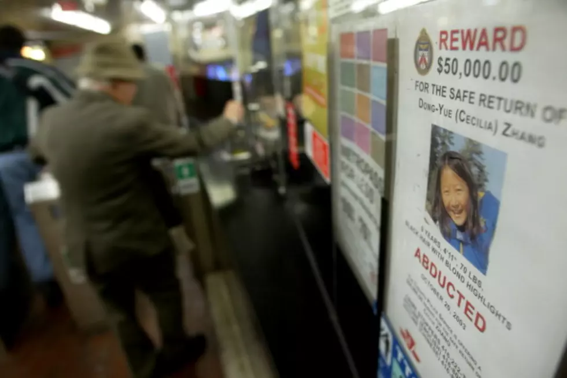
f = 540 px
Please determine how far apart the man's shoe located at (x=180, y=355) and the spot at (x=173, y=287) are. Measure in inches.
about 12.8 in

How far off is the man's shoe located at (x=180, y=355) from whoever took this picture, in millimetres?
about 2402 mm

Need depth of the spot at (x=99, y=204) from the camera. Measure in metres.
about 1.962 m

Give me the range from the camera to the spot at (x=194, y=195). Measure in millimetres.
about 2964 mm

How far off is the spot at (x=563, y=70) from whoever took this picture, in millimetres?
about 718 mm

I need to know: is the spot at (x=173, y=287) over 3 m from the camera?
no

